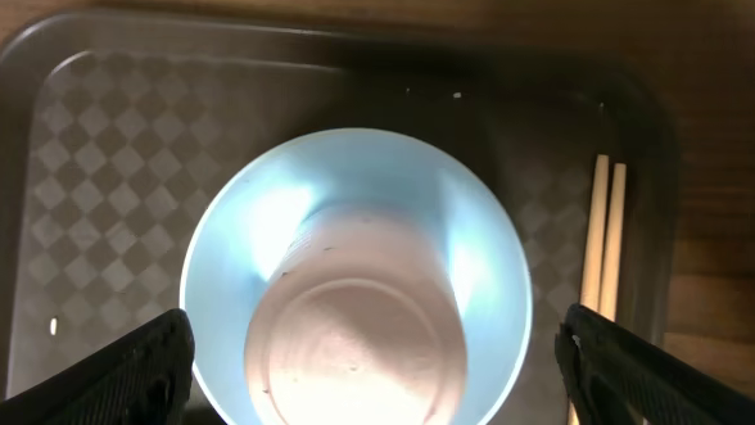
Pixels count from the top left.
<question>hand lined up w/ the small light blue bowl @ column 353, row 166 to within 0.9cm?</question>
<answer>Nope</answer>
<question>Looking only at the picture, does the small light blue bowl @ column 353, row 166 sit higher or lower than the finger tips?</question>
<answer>Higher</answer>
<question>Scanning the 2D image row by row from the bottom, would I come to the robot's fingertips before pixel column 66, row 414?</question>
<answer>Nope</answer>
